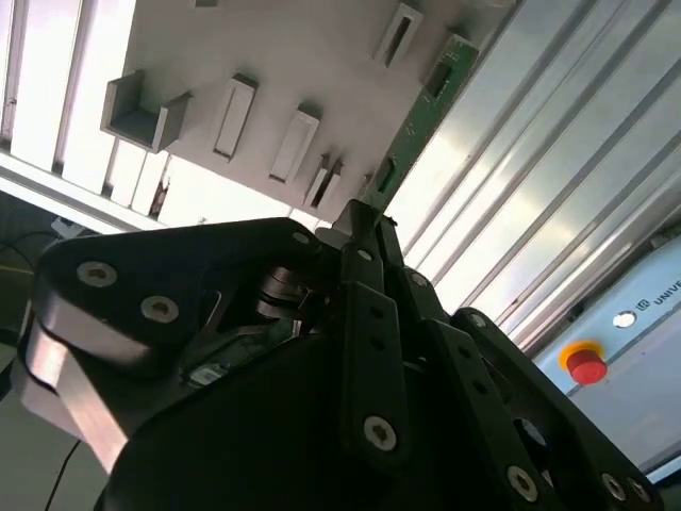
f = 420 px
Operator: How much distance lies between pixel x=601, y=30 and pixel x=665, y=106, point to point (centimeters)? Tell me briefly.
Robot: 7.4 cm or so.
Operator: Which object, pixel x=665, y=106 or pixel x=404, y=166, has more distance to the camera? Answer in a sentence.
Robot: Pixel x=665, y=106 lies farther out.
Operator: please estimate depth for pixel x=463, y=150
Give it in centimeters. Answer in a sentence.
Robot: I'd say 31.1 cm.
Operator: How far is pixel x=404, y=166 located from pixel x=463, y=150 (centimeters)? Answer in a sentence.
Robot: The distance is about 16.8 cm.
